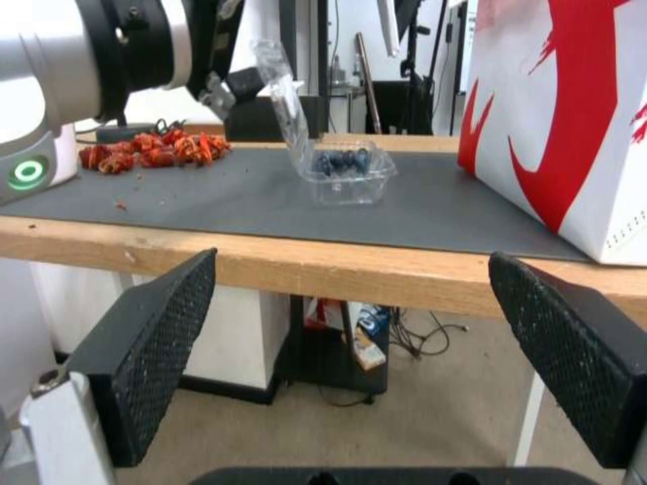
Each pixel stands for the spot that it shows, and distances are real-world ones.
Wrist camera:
Euclidean the spot at (325,316)–the spot at (579,68)	1.25 metres
Euclidean the spot at (488,174)–the spot at (155,222)	0.38 metres
Euclidean the spot at (234,350)–the spot at (267,417)	0.21 metres
sensor-to-spot at (579,68) distance	0.25 metres
